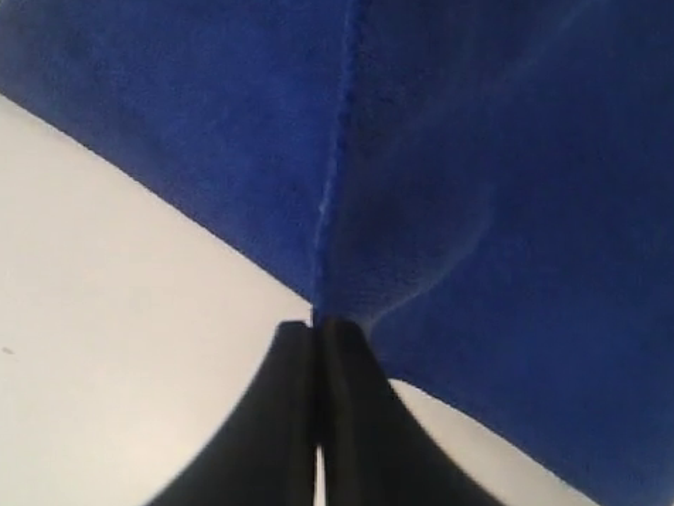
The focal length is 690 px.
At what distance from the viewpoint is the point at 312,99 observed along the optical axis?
0.30 m

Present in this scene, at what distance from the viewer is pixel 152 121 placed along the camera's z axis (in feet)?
1.00

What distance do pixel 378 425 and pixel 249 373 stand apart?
0.793ft

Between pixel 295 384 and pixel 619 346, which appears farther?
pixel 619 346

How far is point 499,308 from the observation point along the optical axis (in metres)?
0.29

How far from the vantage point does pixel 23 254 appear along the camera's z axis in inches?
12.81

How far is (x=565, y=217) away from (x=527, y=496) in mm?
119

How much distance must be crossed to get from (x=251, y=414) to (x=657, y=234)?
0.807 feet

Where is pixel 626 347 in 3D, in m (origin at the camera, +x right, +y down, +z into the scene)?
(0.115, 0.037, 0.291)

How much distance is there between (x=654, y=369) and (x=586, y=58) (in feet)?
0.41

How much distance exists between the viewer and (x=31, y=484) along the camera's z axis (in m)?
0.32

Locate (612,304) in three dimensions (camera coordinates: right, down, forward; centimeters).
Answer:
(11.0, 2.0, 29.0)

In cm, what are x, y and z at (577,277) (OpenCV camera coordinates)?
(9.7, 0.9, 29.0)

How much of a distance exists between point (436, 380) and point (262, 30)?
168mm

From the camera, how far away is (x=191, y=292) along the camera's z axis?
32.3 cm

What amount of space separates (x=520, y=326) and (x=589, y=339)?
0.03 meters

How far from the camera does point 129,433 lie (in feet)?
1.06

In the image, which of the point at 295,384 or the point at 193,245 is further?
the point at 193,245

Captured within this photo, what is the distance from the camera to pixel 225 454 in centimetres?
7.9

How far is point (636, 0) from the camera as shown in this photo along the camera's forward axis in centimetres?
27.0
